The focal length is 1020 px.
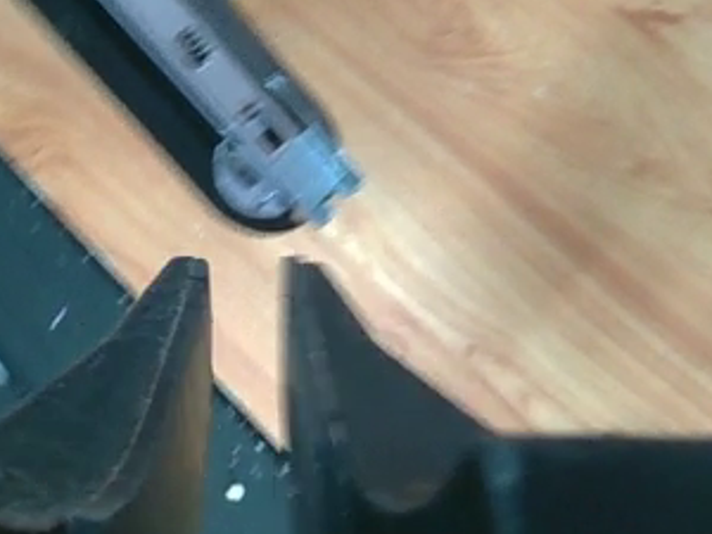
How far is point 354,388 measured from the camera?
3.81 inches

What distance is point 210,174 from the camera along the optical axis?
231 millimetres

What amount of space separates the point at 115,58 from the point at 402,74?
0.192 m

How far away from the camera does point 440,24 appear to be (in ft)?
1.260

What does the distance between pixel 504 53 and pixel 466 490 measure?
0.350 meters

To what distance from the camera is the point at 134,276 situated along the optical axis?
413 mm

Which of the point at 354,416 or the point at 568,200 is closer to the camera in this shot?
the point at 354,416

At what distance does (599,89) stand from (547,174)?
0.035 meters

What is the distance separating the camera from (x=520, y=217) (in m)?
0.366

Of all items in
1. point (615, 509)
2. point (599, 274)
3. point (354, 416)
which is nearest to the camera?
point (615, 509)

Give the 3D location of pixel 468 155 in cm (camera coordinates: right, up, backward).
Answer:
(4.0, 4.1, -37.5)

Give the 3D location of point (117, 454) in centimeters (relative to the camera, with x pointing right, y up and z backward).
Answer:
(-1.9, -1.4, -7.9)

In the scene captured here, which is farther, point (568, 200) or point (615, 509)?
point (568, 200)

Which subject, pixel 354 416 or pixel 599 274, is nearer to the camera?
pixel 354 416

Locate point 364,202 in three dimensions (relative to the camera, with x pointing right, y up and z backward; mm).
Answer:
(2, 25, -385)

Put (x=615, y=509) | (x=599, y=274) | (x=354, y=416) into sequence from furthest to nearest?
1. (x=599, y=274)
2. (x=354, y=416)
3. (x=615, y=509)

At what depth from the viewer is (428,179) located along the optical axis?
0.379 metres

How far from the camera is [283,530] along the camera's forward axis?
0.377 meters

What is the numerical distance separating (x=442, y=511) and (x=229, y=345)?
1.170 ft

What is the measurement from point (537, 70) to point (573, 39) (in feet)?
0.054

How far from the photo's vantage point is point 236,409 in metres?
0.395

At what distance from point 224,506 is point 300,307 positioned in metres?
0.279

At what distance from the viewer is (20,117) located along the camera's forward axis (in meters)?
0.441
